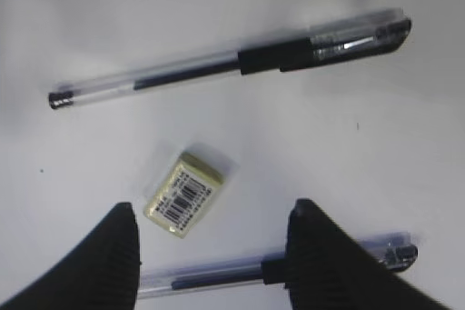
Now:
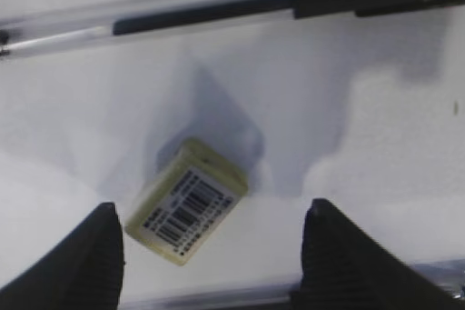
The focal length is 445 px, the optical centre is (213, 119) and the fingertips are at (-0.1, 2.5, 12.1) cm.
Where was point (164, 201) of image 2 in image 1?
[168, 192]
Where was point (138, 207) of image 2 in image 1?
[151, 197]
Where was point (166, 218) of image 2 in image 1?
[170, 204]
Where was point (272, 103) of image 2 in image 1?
[234, 126]
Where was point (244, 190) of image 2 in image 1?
[220, 183]
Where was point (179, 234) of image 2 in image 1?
[178, 214]
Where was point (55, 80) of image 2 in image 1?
[100, 119]
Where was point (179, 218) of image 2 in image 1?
[178, 204]
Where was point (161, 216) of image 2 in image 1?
[166, 203]
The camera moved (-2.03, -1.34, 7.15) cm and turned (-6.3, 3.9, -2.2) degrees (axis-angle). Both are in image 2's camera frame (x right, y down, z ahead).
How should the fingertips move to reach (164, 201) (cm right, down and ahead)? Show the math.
In image 1: (168, 192)
Lens distortion: small
Corrected for the turn = (168, 192) rotated by (6.3, -3.9, 2.2) degrees = (136, 141)
Disparity in y = 141 − 201 = -60 px
Pixels from centre = 141 − 119 = 22 px
Depth = (focal length × move down − pixels from centre × move ahead) / disparity = (445 × (-1.34) − 22 × 7.15) / (-60) = (-596.3 − 157.3) / (-60) = -753.6 / (-60) = 12.6 cm
Right of the camera = (x − centre x) × depth / focal length = (164 − 213) × 12.6 / 445 = -1.4 cm
Down from the camera = (y − centre y) × depth / focal length = (201 − 119) × 12.6 / 445 = 2.3 cm
Offset = (right, down, depth) − fingertips = (-1.4, 2.3, 12.6) − (-0.1, 2.5, 12.1) = (-1.3, -0.2, 0.5) cm
If I closed now, would that point be between the fingertips? maybe
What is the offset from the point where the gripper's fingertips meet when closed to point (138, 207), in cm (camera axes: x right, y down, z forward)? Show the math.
In image 1: (151, 197)
Lens distortion: small
Corrected for the turn = (151, 197) rotated by (6.3, -3.9, 2.2) degrees = (119, 145)
Disparity in y = 145 − 207 = -62 px
Pixels from centre = 145 − 119 = 26 px
Depth = (focal length × move down − pixels from centre × move ahead) / disparity = (445 × (-1.34) − 26 × 7.15) / (-62) = (-596.3 − 185.9) / (-62) = -782.2 / (-62) = 12.6 cm
Right of the camera = (x − centre x) × depth / focal length = (138 − 213) × 12.6 / 445 = -2.1 cm
Down from the camera = (y − centre y) × depth / focal length = (207 − 119) × 12.6 / 445 = 2.5 cm
Offset = (right, down, depth) − fingertips = (-2.1, 2.5, 12.6) − (-0.1, 2.5, 12.1) = (-2.0, 0.0, 0.5) cm
If I closed now, would that point be between the fingertips? maybe
